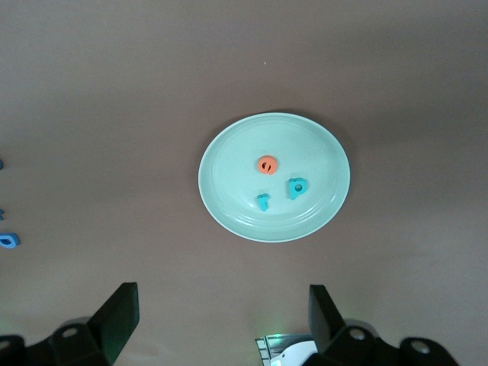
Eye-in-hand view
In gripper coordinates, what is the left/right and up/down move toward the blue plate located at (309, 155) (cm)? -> The gripper should go 9.6 centimetres to the right and 7.0 centimetres up.
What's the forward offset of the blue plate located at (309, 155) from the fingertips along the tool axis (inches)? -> Around 9.2 inches to go.
